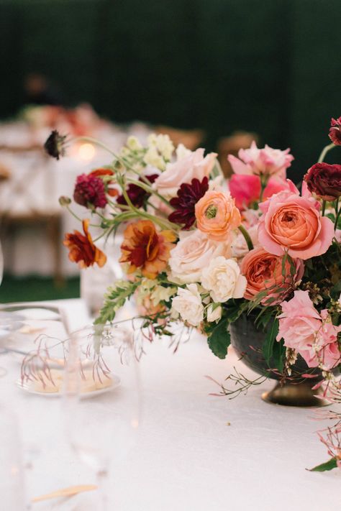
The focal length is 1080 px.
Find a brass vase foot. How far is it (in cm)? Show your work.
Location: (295, 395)
Endpoints: (262, 394), (329, 402)
Apparent size = √((329 - 262)² + (402 - 394)²) = 67 px
Physical size ≈ 8.7 cm
Depth = focal length × physical size / apparent size = 1080 × 8.7 / 67 = 140.2 cm
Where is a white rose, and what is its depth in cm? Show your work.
Location: (193, 256)
Endpoints: (168, 276), (225, 242)
Apparent size = √((225 - 168)² + (276 - 242)²) = 66 px
Physical size ≈ 8.0 cm
Depth = focal length × physical size / apparent size = 1080 × 8.0 / 66 = 130.9 cm
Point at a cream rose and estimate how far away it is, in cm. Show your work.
Location: (184, 172)
Endpoints: (155, 189), (215, 153)
Apparent size = √((215 - 155)² + (189 - 153)²) = 70 px
Physical size ≈ 8.9 cm
Depth = focal length × physical size / apparent size = 1080 × 8.9 / 70 = 137.3 cm
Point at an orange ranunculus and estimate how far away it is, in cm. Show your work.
Location: (146, 248)
Endpoints: (139, 221), (154, 277)
Apparent size = √((154 - 139)² + (277 - 221)²) = 58 px
Physical size ≈ 7.3 cm
Depth = focal length × physical size / apparent size = 1080 × 7.3 / 58 = 135.9 cm
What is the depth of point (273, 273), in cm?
127.0
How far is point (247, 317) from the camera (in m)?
1.331
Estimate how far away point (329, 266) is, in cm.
128.8
